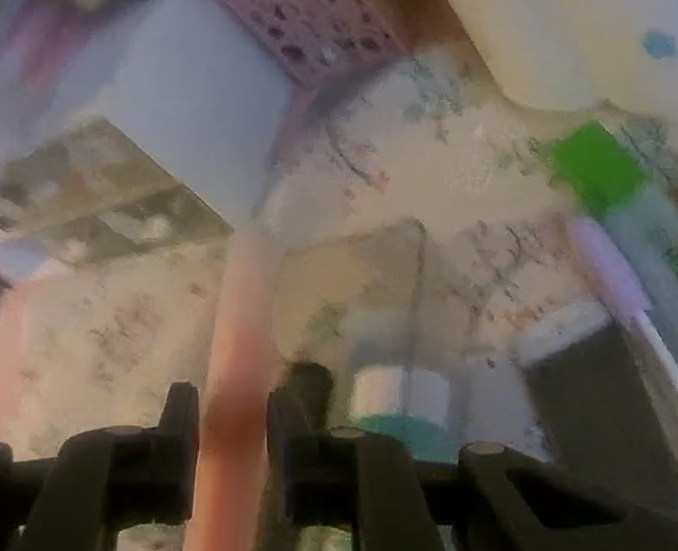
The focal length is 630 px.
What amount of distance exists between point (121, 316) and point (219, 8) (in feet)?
0.56

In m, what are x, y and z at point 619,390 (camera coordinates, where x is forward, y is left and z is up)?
(0.174, -0.083, -0.033)

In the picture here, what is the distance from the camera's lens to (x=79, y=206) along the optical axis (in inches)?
12.17

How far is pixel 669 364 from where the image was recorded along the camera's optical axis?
0.552ft

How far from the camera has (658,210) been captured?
18.5 centimetres

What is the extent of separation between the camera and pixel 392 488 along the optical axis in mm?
80

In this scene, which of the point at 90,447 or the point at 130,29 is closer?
the point at 90,447

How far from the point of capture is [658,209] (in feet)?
0.61

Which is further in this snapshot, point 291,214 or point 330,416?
point 291,214

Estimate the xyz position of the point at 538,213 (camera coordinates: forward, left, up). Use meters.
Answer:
(0.225, -0.073, 0.022)

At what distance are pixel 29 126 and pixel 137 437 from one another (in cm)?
25.3

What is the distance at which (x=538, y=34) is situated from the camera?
0.20 m

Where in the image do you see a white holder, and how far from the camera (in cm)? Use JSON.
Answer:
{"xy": [609, 0], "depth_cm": 17.1}

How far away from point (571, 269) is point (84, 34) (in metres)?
0.27

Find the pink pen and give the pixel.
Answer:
[239,344]

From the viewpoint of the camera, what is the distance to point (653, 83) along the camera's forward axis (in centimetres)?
19.3

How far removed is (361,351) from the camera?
0.24 m

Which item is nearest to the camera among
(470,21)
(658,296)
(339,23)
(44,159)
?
(658,296)

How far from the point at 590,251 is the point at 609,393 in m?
0.04
